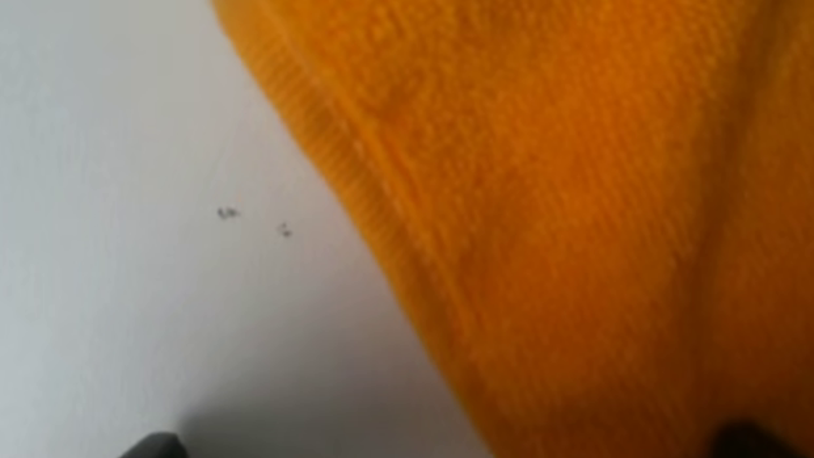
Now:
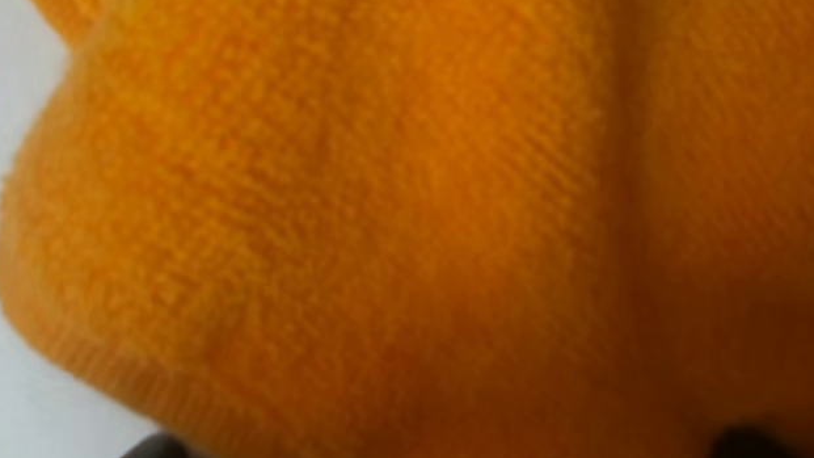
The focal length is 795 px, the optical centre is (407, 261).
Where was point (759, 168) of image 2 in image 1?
out of view
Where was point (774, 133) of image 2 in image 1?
out of view
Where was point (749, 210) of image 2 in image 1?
out of view
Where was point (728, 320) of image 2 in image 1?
out of view
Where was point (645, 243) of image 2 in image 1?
out of view
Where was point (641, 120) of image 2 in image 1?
out of view
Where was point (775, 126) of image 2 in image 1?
out of view
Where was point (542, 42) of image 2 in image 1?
out of view
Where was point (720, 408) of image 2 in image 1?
out of view
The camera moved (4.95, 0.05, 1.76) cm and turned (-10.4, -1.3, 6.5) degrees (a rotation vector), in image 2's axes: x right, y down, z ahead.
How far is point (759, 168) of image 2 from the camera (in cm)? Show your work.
Same point in image 1: out of view, so can't triangulate
Depth ≈ 10.2 cm
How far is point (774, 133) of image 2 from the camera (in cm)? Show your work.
Same point in image 1: out of view, so can't triangulate
Depth ≈ 10.2 cm
